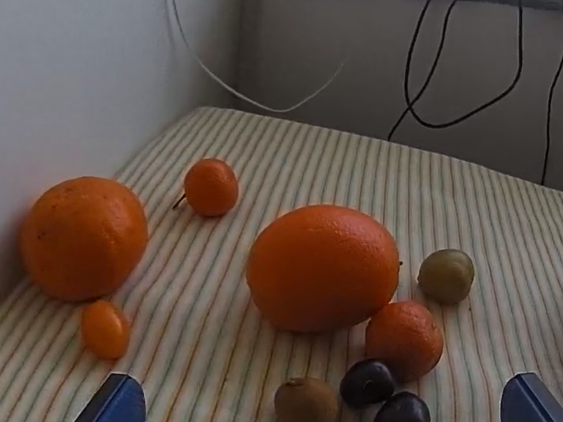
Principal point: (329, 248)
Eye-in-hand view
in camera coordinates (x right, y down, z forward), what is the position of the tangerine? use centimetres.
(3.7, 4.4, 21.5)

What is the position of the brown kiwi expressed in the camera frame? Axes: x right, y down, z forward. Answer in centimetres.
(-0.7, 6.6, 18.9)

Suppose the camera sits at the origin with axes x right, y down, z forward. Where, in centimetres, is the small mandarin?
(-7.0, -3.6, 29.6)

